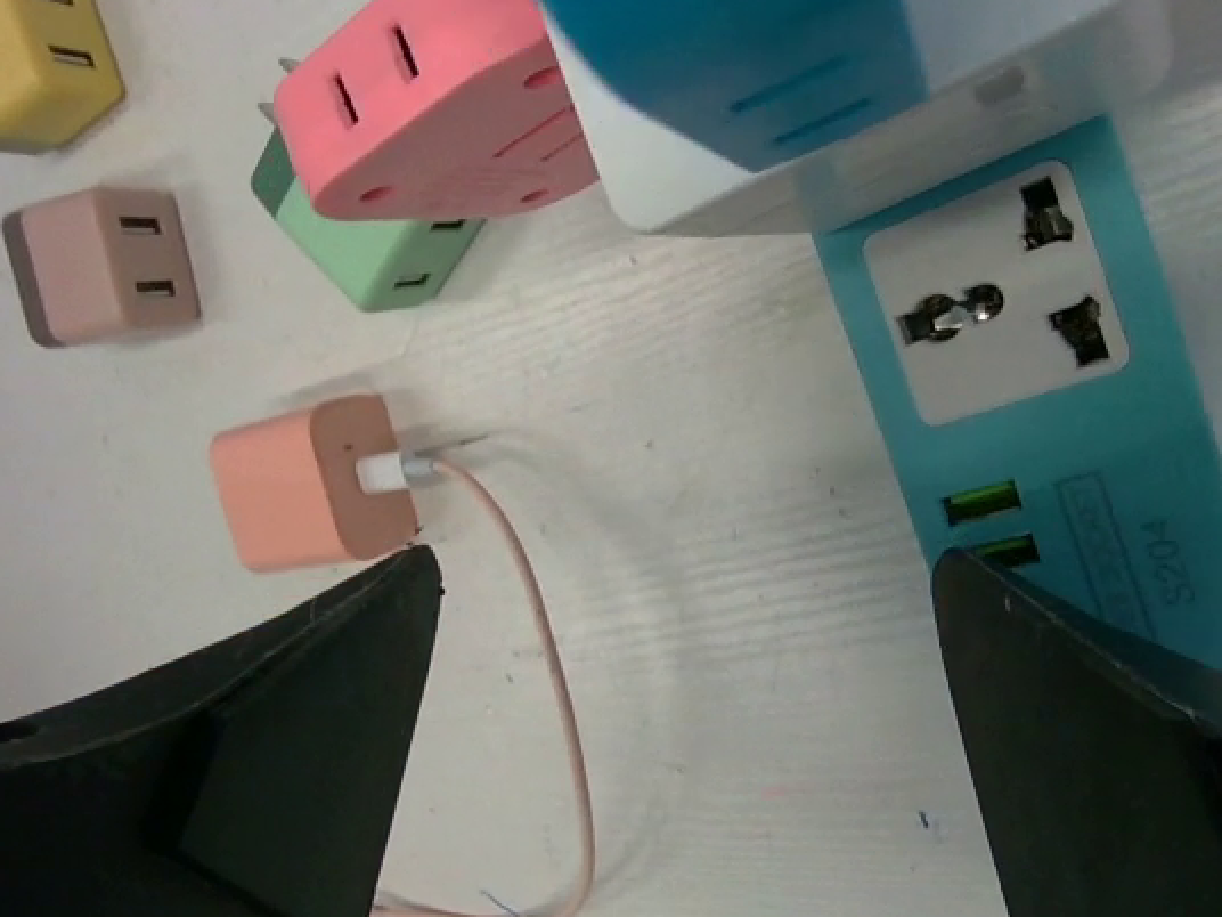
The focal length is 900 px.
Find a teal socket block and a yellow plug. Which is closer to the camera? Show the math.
Teal socket block: at (388, 265), depth ≈ 20.1 cm
Yellow plug: at (33, 78), depth ≈ 24.0 cm
Compare the depths: 20.1 < 24.0
Closer to the camera: teal socket block
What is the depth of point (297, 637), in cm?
10.2
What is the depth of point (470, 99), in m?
0.120
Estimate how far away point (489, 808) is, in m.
0.258
